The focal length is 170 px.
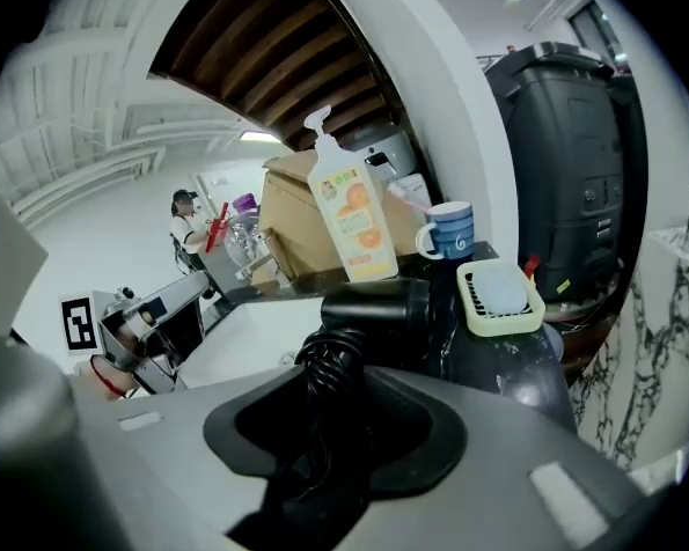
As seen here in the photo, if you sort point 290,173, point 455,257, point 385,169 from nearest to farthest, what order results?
1. point 455,257
2. point 290,173
3. point 385,169

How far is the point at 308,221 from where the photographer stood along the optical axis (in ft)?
1.30

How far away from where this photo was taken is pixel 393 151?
3.474 feet

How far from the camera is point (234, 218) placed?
22.45 inches

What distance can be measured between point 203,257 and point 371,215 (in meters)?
1.19

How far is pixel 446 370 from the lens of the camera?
14.1cm

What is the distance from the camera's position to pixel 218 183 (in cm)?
214.5

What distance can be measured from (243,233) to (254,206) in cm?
65.7

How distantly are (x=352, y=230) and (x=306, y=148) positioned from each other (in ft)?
7.57

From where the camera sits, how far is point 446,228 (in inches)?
9.52

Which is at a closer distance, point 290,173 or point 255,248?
point 290,173

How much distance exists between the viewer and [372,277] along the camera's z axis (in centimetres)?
31.9

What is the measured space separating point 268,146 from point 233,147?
2.899 feet

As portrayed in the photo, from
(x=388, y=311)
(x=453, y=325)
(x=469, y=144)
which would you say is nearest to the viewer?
(x=388, y=311)

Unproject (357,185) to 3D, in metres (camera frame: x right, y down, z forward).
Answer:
(0.020, -0.136, 0.247)

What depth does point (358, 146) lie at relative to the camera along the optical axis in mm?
1118

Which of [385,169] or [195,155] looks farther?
[195,155]

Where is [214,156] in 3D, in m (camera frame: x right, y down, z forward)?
(-2.036, -1.908, 2.050)

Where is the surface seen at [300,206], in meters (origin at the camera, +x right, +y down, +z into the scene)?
(-0.098, -0.156, 0.372)

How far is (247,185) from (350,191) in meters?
3.24

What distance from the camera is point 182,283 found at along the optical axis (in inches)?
5.72

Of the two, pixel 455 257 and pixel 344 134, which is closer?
pixel 455 257

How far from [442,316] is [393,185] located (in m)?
0.21
